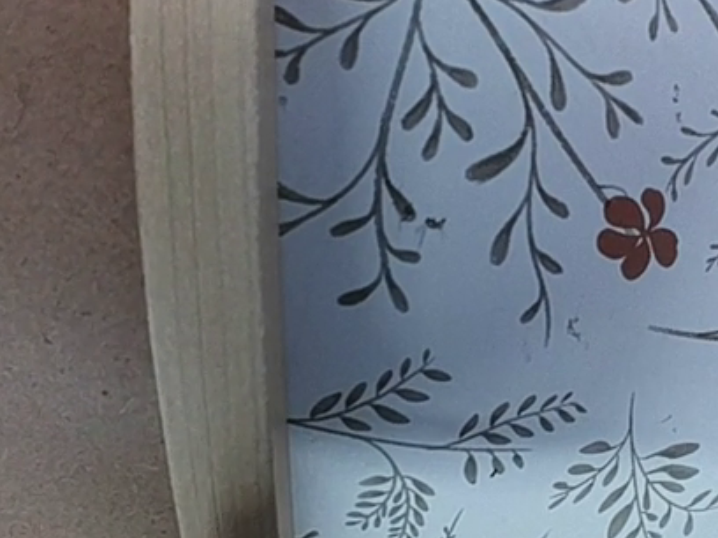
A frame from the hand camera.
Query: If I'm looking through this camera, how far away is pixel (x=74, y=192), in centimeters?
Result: Estimated at 8.7cm.
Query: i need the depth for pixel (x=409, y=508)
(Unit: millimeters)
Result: 125mm, roughly.
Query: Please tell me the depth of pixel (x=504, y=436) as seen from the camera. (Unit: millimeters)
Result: It's 121mm away.
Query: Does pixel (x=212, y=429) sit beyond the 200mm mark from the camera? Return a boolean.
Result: False
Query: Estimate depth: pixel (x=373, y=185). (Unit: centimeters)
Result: 10.7cm from the camera.
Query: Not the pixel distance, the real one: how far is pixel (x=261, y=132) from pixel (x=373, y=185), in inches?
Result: Somewhere around 1.1in.
